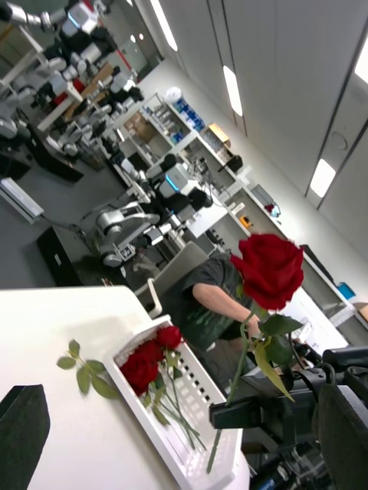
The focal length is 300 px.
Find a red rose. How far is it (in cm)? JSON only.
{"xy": [169, 338], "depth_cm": 82.6}
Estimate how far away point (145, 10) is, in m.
5.392
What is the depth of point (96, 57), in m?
2.265
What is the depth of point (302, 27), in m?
2.669
